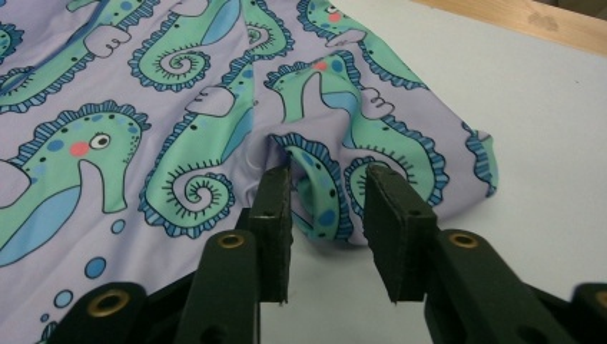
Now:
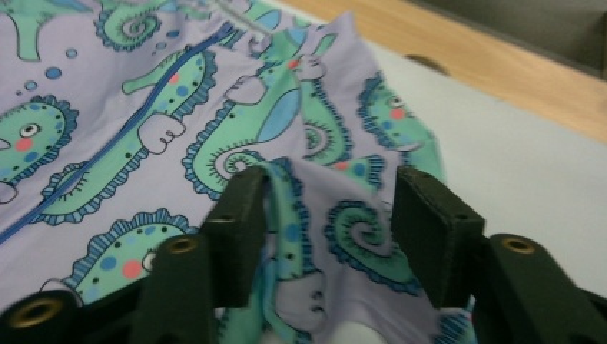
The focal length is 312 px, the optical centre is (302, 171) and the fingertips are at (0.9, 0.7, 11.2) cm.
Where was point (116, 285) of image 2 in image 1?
[64, 164]
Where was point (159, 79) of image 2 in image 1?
out of view
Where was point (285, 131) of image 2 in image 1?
[228, 33]
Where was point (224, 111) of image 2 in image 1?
[168, 22]
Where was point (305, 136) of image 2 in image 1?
[247, 35]
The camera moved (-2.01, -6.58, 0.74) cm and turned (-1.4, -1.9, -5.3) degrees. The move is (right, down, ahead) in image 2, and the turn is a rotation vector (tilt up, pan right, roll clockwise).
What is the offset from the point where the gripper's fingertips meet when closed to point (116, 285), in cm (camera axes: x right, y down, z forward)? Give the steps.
Match in image 1: (64, 164)
Lens distortion: small
With the camera's turn undone = (64, 164) rotated by (1.4, 1.9, 5.3) degrees = (82, 136)
Shift in y = 136 - 285 = -149 px
Pixels from centre = 136 - 171 = -35 px
Depth = (focal length * move down - pixels from centre * move ahead) / shift = (312 * (-6.58) - (-35) * 0.74) / (-149) = (-2052.96 - (-25.9)) / (-149) = -2027.06 / (-149) = 13.6 cm
Right of the camera = (x - centre x) * depth / focal length = (116 - 302) * 13.6 / 312 = -8.1 cm
Down from the camera = (y - centre y) * depth / focal length = (285 - 171) * 13.6 / 312 = 5.0 cm
From the fingertips = (right, down, depth) - fingertips = (-8.1, 5.0, 13.6) - (0.9, 0.7, 11.2) = (-9.0, 4.3, 2.4) cm
Would closing now pinch that exact spot? no
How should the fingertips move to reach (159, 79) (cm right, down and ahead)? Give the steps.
Match in image 1: out of view, so can't triangulate
Depth ≈ 18.2 cm
Right of the camera = (x - centre x) * depth / focal length = (159 - 302) * 18.2 / 312 = -8.3 cm
Down from the camera = (y - centre y) * depth / focal length = (79 - 171) * 18.2 / 312 = -5.4 cm
From the fingertips = (right, down, depth) - fingertips = (-8.3, -5.4, 18.2) - (0.9, 0.7, 11.2) = (-9.2, -6.1, 7.0) cm
Would closing now pinch that exact spot? no
